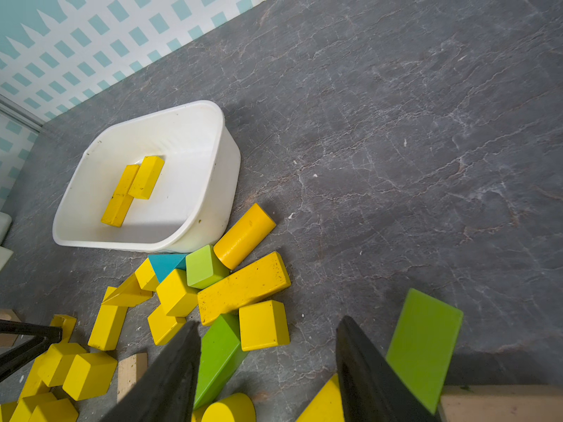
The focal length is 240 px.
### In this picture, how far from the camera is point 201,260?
~22.8cm.

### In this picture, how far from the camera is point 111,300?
~24.6cm.

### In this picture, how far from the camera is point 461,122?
~21.8cm.

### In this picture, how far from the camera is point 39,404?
~24.0cm.

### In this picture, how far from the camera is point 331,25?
~32.9cm.

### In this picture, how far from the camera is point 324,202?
~23.6cm.

